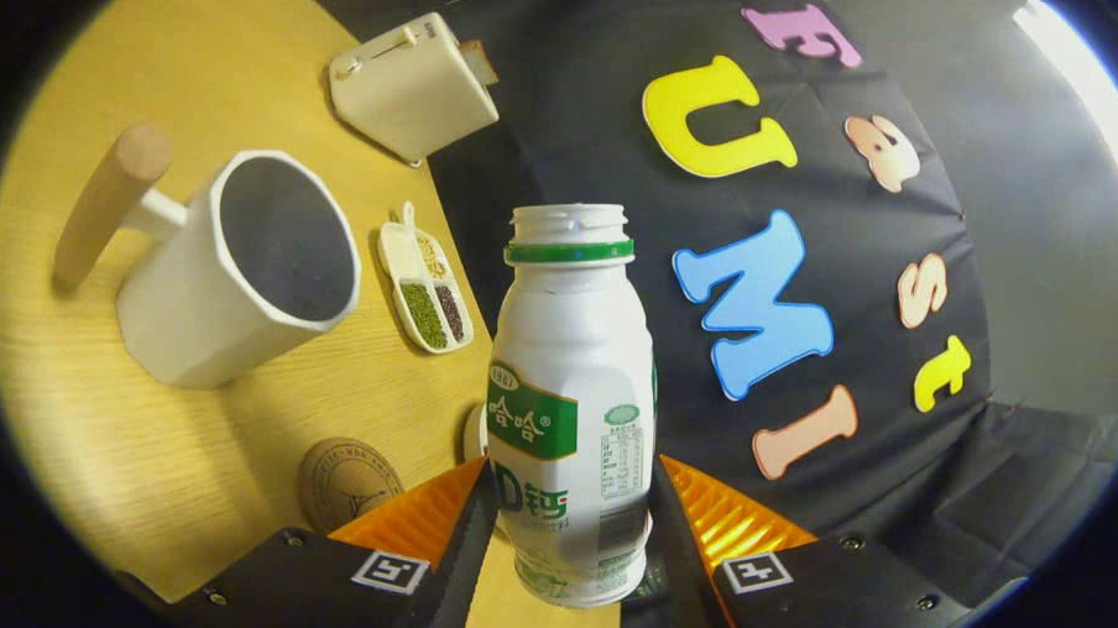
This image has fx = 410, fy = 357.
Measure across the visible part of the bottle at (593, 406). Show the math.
Physical size: about 4.8 cm
Edges: (486, 406), (653, 406)
Size in pixels = 653 - 486 = 167 px
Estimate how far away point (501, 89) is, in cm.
82.5
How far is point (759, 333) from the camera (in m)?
0.776
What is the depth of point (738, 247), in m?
0.781
